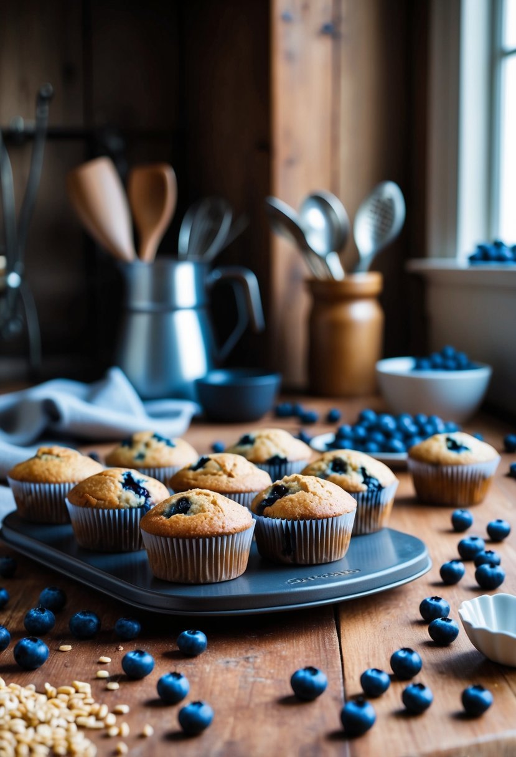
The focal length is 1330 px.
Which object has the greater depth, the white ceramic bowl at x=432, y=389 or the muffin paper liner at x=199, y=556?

white ceramic bowl

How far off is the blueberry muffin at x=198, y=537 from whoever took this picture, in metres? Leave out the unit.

0.999

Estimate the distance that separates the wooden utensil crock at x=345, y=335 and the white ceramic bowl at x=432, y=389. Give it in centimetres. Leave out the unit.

21.7

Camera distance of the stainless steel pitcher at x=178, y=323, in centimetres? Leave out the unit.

157.4

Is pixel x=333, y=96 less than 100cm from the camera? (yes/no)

No

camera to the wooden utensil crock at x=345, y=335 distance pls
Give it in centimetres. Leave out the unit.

163.8

